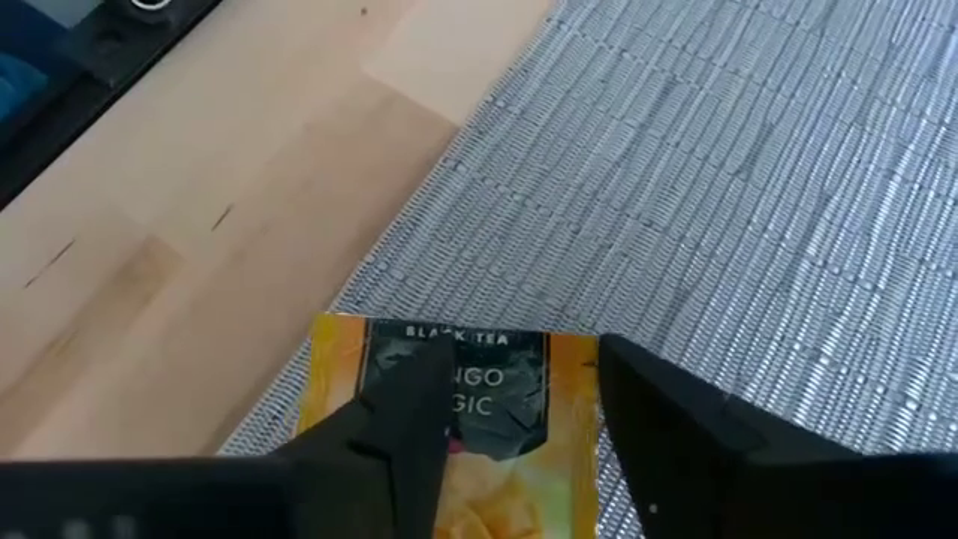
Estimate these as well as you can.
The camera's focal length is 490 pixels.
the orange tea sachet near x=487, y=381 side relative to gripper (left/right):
left
